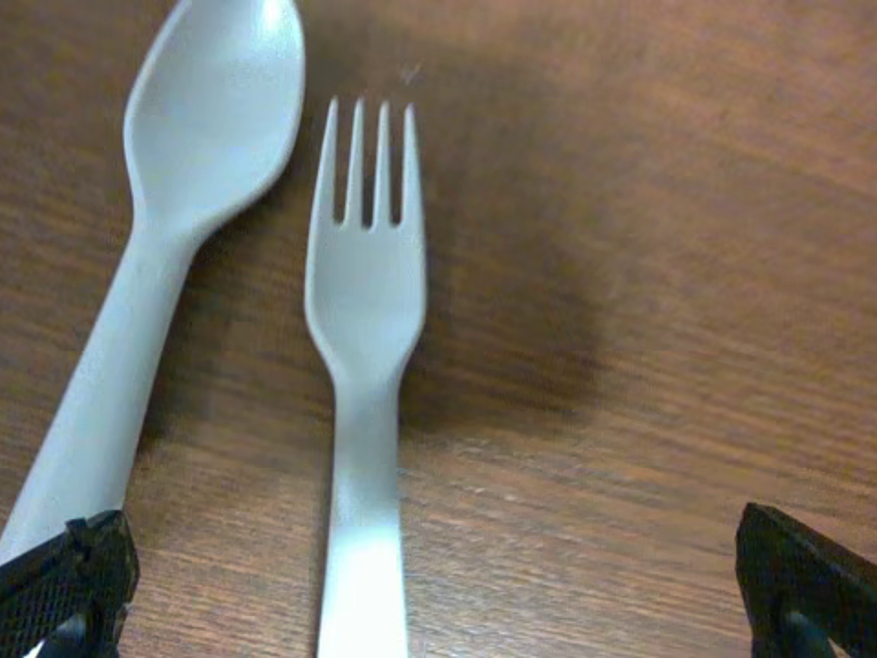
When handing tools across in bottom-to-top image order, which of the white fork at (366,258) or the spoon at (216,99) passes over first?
the white fork
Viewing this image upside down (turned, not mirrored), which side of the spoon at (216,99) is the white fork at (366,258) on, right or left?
left
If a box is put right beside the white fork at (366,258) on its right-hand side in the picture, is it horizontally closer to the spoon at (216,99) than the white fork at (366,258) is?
no
